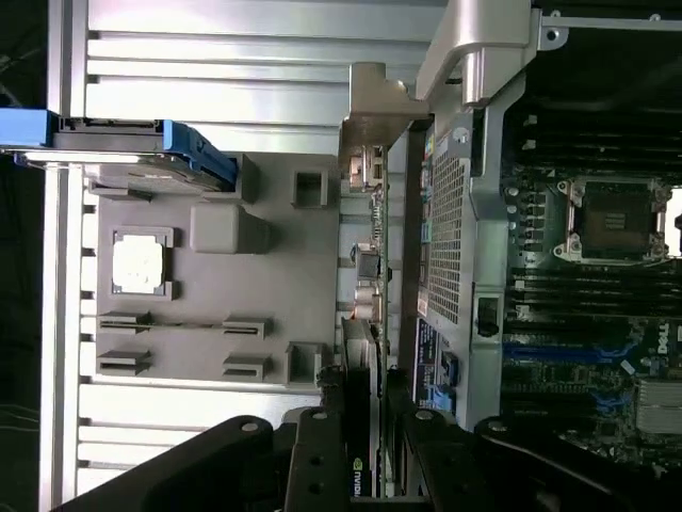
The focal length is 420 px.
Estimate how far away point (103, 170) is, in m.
0.253
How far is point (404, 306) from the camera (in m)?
0.367
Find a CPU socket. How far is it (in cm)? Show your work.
Pixel: (616, 213)
Opposite edges: (567, 219), (664, 223)
Size in pixels = sqrt((664 - 567)**2 + (223 - 219)**2) = 97 px
Real size ~ 8.0 cm
Distance from the camera = focal length * real size / size in pixels = 420 * 8.0 / 97 = 34.6 cm
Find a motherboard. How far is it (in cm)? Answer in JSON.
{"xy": [593, 330], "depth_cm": 35.9}
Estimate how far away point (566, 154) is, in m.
0.355
